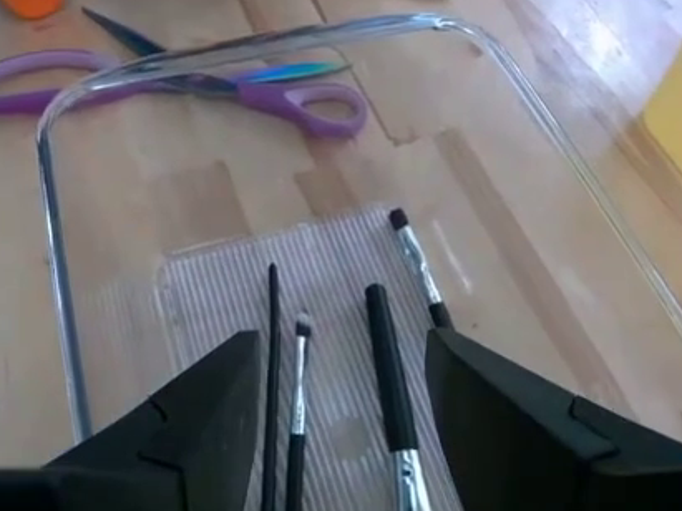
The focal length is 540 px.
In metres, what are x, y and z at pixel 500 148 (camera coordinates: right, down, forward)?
(0.087, -0.058, 0.305)

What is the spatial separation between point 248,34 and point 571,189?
0.668ft

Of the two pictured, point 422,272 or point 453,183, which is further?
point 453,183

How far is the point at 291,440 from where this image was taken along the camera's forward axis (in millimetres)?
216

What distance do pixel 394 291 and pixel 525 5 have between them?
229 mm

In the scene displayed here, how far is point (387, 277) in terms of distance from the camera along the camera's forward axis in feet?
0.843

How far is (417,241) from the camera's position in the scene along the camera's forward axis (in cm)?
27.1

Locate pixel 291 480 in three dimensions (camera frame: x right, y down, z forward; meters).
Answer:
(-0.020, 0.087, 0.209)

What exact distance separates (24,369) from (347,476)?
0.466 feet

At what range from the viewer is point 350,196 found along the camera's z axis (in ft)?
0.914

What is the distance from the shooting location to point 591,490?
0.206ft

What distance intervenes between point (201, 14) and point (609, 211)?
258 mm

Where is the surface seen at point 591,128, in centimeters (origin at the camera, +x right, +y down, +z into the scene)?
(14.2, -7.2, 32.0)

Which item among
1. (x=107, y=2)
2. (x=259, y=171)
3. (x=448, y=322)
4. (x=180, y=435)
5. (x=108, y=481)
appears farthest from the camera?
(x=107, y=2)

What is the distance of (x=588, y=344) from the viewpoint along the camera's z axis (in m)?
0.257

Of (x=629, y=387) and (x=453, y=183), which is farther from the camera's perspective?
(x=453, y=183)

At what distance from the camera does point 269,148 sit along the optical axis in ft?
0.940

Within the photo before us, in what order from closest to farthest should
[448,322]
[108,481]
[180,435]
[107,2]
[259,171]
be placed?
[108,481] → [180,435] → [448,322] → [259,171] → [107,2]

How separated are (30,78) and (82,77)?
0.027 m

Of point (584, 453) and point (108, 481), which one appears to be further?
point (584, 453)

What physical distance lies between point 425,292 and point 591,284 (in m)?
0.085

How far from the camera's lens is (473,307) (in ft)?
0.848

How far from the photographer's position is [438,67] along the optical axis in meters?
0.328
